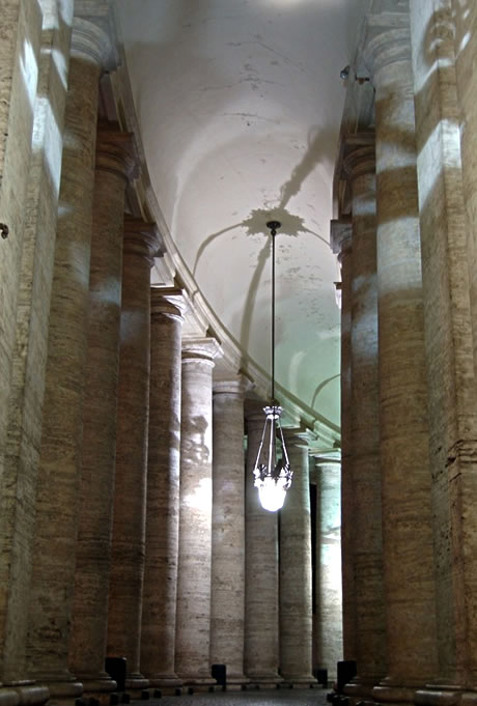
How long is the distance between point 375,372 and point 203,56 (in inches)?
251

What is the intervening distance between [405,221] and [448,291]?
355cm

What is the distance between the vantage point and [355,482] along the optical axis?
13836 millimetres

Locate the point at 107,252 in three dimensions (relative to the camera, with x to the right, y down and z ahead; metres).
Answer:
(-1.71, -1.31, 13.73)

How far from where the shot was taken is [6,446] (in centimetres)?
736

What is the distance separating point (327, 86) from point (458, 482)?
36.9ft

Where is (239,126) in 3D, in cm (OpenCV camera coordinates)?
(1, -417, 1945)

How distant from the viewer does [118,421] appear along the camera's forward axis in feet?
52.7

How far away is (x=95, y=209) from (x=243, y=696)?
398 inches

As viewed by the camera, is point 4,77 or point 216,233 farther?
point 216,233

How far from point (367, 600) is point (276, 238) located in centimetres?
1235

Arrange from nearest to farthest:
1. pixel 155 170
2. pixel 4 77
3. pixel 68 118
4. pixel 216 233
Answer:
pixel 4 77
pixel 68 118
pixel 155 170
pixel 216 233

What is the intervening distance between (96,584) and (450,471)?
19.6 feet

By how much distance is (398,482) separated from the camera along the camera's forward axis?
33.3 ft

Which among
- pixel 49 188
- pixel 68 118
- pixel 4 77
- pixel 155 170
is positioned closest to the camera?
pixel 4 77

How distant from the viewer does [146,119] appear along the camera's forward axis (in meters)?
17.4

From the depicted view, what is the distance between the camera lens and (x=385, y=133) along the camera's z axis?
11.7 m

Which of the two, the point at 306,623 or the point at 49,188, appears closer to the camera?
the point at 49,188

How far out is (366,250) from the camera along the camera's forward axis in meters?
14.4

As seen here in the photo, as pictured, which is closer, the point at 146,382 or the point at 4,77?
the point at 4,77

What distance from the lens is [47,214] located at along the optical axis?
833 centimetres

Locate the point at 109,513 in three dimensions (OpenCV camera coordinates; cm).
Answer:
(-157, 196, 1284)

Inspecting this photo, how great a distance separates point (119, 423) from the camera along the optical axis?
16.1 m
